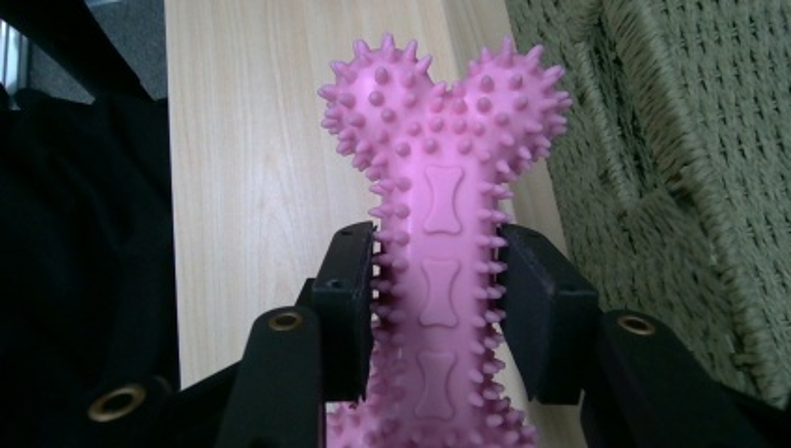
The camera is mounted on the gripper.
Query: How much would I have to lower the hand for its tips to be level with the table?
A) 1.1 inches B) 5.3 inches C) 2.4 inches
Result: B
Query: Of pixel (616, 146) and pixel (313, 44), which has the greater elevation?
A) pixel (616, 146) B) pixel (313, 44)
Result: A
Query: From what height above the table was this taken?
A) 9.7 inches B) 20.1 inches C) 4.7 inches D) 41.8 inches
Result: A
